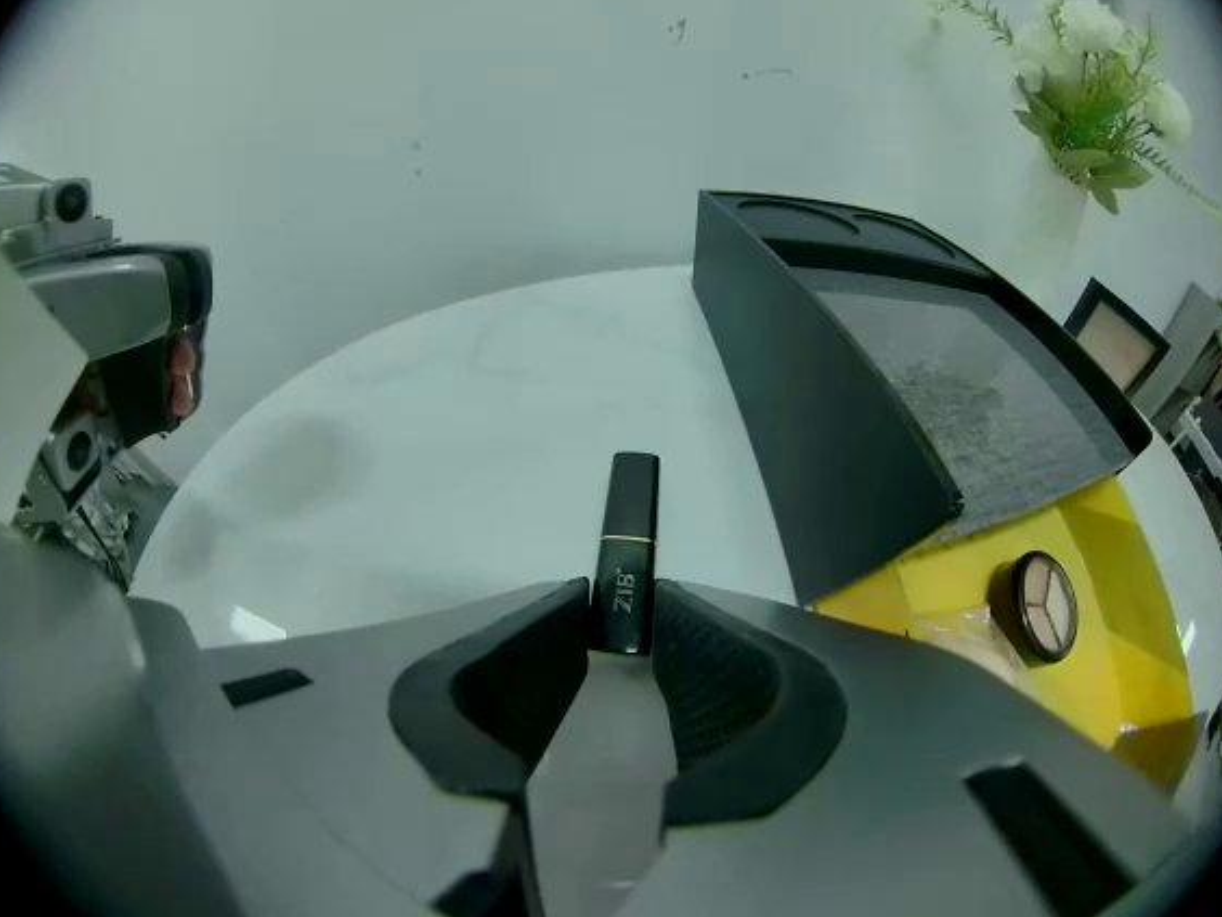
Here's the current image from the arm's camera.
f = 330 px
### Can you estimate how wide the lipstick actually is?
1.9 cm

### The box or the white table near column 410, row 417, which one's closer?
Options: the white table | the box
the box

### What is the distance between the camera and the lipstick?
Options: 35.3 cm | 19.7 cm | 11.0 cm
11.0 cm

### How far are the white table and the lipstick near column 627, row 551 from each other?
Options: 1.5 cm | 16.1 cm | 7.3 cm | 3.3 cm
16.1 cm

